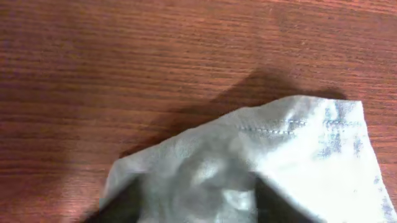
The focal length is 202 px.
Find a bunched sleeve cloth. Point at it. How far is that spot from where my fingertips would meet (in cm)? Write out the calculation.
Where the fingertips would meet: at (197, 183), depth ≈ 9.5 cm
Bunched sleeve cloth: at (279, 149), depth ≈ 11.0 cm
Forward = object depth - fingertip depth = 11.0 - 9.5 = 1.5 cm
Right of the fingertips ≈ 4.5 cm
Down from the fingertips ≈ -1.3 cm
Distance = √(forward² + right² + down²) = √(1.5² + 4.5² + (-1.3)²) = 4.9 cm
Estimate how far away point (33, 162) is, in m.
0.10
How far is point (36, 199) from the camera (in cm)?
10.5
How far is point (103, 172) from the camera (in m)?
0.11
